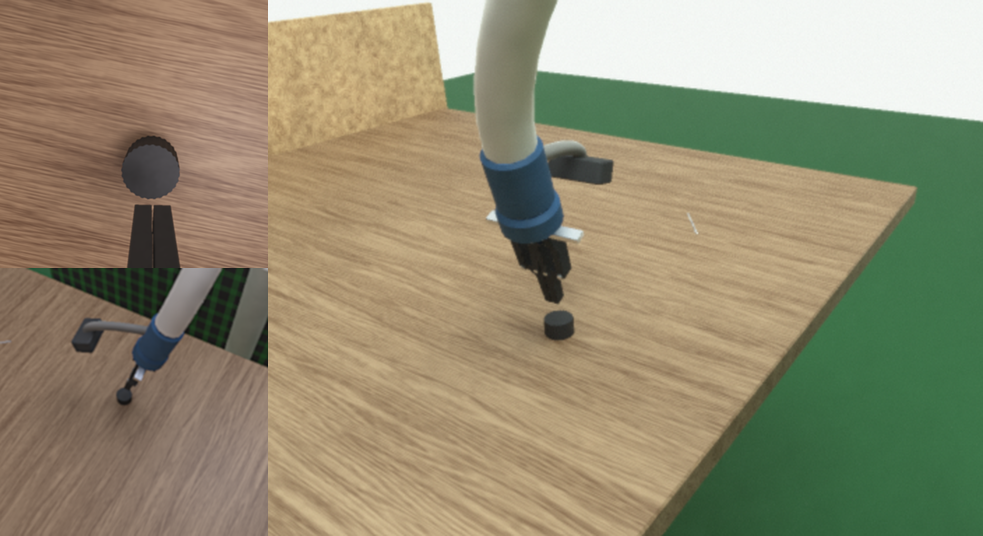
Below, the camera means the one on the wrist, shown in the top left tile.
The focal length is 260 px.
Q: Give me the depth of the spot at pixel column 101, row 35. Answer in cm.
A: 14.1
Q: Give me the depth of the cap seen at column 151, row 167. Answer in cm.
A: 13.8
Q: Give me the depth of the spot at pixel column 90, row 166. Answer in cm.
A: 16.0
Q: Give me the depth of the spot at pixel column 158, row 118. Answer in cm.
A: 14.9
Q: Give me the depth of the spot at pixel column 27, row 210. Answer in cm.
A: 17.2
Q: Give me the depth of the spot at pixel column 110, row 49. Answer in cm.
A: 14.2
